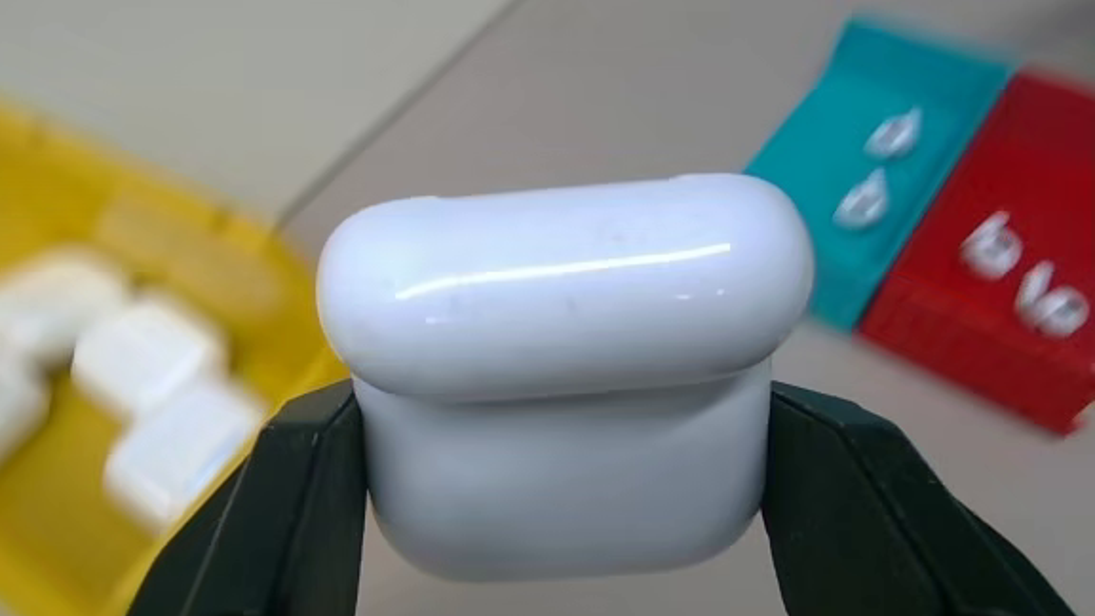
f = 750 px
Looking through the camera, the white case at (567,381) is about 77 mm away.
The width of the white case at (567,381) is 47 mm.
